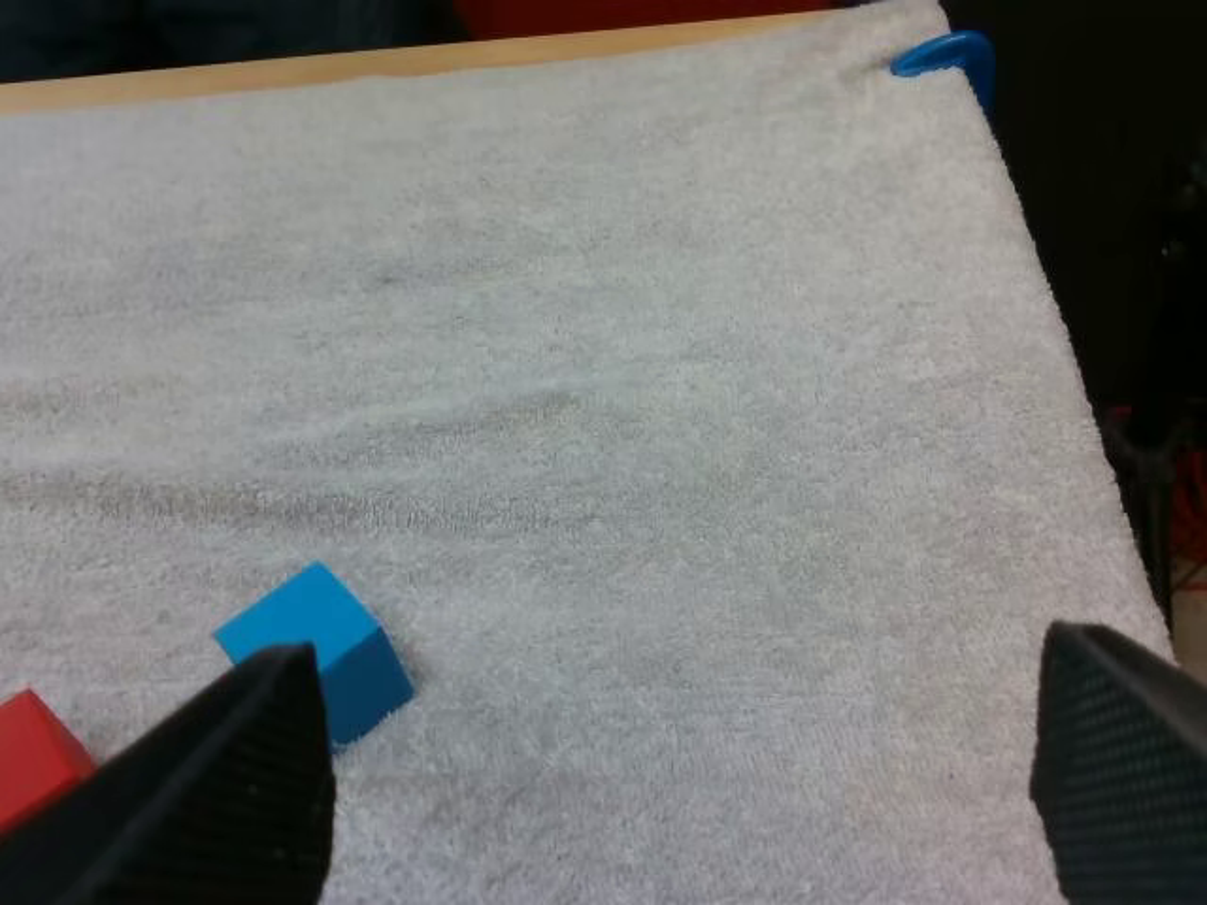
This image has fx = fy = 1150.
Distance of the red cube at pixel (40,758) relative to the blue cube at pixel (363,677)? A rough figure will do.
approximately 90 millimeters

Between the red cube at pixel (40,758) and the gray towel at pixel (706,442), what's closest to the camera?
the red cube

